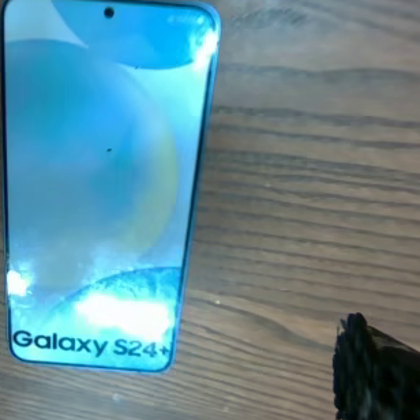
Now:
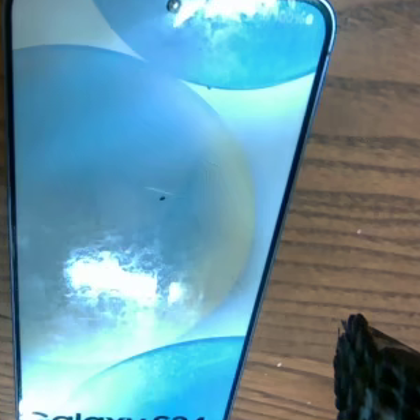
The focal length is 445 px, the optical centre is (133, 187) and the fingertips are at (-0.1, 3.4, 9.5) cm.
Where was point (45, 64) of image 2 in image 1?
[26, 53]
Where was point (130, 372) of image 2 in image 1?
[93, 297]
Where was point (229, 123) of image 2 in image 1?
[152, 93]
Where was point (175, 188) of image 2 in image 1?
[116, 143]
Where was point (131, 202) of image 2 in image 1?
[86, 154]
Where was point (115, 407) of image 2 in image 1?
[83, 329]
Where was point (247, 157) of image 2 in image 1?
[167, 119]
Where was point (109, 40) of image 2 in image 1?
[68, 35]
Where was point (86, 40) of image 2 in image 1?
[53, 35]
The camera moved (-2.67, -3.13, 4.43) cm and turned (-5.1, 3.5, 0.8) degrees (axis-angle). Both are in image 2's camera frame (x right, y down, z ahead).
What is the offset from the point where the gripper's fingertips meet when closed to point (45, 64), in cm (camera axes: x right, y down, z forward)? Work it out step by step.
In image 1: (26, 53)
Lens distortion: small
Corrected for the turn = (26, 53) rotated by (5.1, -3.5, -0.8) degrees = (-9, 8)
Disparity in y = 8 - 64 = -56 px
Pixels from centre = 8 - 187 = -179 px
Depth = (focal length * move down - pixels from centre * move ahead) / disparity = (445 * (-3.13) - (-179) * 4.43) / (-56) = (-1392.85 - (-792.97)) / (-56) = -599.88 / (-56) = 10.7 cm
Right of the camera = (x - centre x) * depth / focal length = (45 - 133) * 10.7 / 445 = -2.1 cm
Down from the camera = (y - centre y) * depth / focal length = (64 - 187) * 10.7 / 445 = -3.0 cm
From the fingertips = (right, down, depth) - fingertips = (-2.1, -3.0, 10.7) - (-0.1, 3.4, 9.5) = (-2.0, -6.4, 1.2) cm
Would the fingertips close on that exact spot? no
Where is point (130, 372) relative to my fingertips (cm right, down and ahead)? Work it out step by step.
In image 1: (93, 297)
Lens distortion: small
Corrected for the turn = (93, 297) rotated by (5.1, -3.5, -0.8) degrees = (68, 257)
Disparity in y = 257 - 372 = -115 px
Pixels from centre = 257 - 187 = 70 px
Depth = (focal length * move down - pixels from centre * move ahead) / disparity = (445 * (-3.13) - 70 * 4.43) / (-115) = (-1392.85 - 310.1) / (-115) = -1702.95 / (-115) = 14.8 cm
Right of the camera = (x - centre x) * depth / focal length = (130 - 133) * 14.8 / 445 = -0.1 cm
Down from the camera = (y - centre y) * depth / focal length = (372 - 187) * 14.8 / 445 = 6.2 cm
From the fingertips = (right, down, depth) - fingertips = (-0.1, 6.2, 14.8) - (-0.1, 3.4, 9.5) = (0.0, 2.8, 5.3) cm
Would the fingertips close on that exact spot? no
